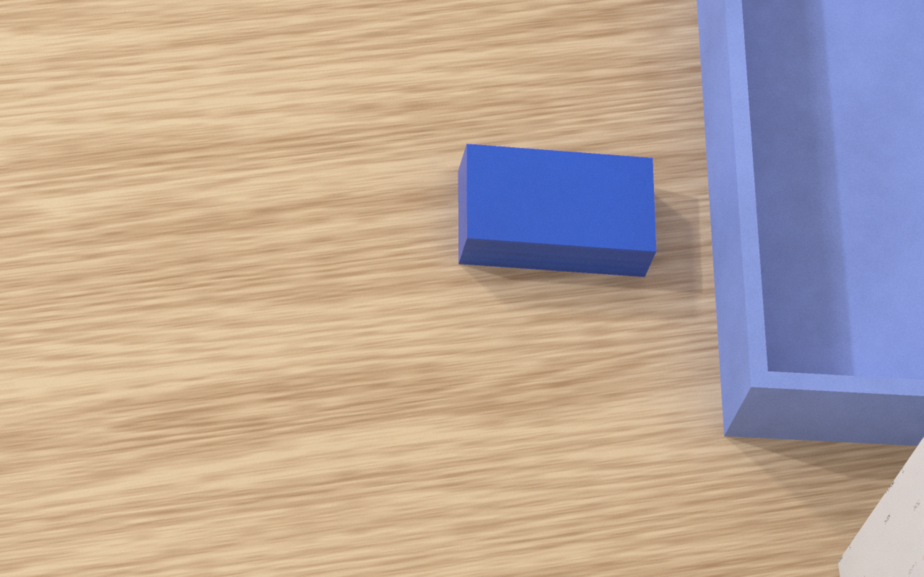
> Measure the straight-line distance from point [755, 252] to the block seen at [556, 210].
0.080 m.
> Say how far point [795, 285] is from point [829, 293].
0.014 m.
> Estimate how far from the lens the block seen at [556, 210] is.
1.179 m.
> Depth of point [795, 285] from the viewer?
1.201 m.
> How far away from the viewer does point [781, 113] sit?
1.238 m.
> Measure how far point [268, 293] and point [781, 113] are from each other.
0.228 m.
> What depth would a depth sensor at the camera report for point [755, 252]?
1.158 m.
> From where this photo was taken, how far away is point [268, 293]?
1.167 m.
